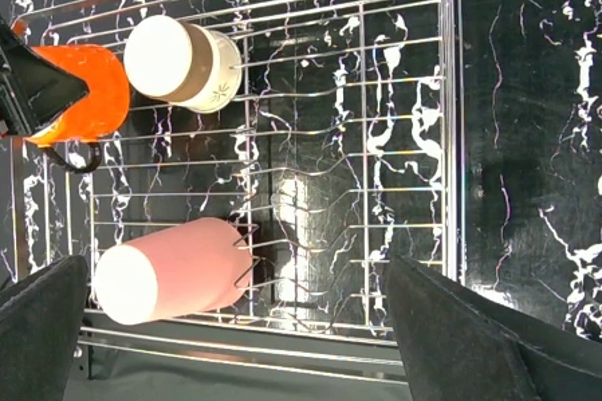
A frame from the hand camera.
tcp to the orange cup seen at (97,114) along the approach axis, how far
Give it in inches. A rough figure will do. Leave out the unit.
11
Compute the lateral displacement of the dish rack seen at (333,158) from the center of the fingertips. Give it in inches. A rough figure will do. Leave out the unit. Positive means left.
-3
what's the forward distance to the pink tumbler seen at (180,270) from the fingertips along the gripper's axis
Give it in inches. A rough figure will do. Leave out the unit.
6
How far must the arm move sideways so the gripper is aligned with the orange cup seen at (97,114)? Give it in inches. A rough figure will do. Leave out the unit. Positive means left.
+5
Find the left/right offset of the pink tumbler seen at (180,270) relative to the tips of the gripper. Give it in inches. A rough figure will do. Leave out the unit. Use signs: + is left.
+2
